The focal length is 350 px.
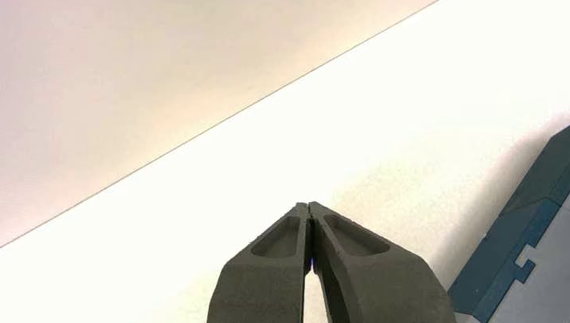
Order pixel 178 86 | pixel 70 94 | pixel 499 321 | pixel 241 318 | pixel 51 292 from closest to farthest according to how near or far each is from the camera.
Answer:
pixel 241 318, pixel 499 321, pixel 70 94, pixel 178 86, pixel 51 292

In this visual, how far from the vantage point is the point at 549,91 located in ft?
1.207

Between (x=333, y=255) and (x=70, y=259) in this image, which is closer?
(x=333, y=255)

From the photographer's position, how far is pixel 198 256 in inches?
13.64

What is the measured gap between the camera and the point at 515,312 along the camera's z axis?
22.5 centimetres

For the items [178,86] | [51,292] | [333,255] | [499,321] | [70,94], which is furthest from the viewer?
[51,292]

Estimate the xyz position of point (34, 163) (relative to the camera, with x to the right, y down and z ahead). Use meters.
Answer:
(-0.217, 0.002, 0.299)

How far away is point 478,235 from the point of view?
1.072 feet

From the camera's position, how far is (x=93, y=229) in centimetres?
36.7

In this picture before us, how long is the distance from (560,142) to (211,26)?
318mm

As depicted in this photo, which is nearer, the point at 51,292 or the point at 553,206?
the point at 553,206

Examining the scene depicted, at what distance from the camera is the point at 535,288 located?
229 millimetres

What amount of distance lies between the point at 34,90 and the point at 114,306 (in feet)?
0.705

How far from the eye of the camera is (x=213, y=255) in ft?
1.132

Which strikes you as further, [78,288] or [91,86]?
[78,288]

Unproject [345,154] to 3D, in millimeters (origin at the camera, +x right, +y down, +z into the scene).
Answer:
(64, -8, 367)

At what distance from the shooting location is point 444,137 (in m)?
0.363

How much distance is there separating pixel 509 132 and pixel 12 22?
0.425 meters

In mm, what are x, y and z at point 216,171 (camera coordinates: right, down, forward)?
(-74, 11, 376)

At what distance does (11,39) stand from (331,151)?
0.277m

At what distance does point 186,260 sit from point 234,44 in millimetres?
213

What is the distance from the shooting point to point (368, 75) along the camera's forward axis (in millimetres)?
397

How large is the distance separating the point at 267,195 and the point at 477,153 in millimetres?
220
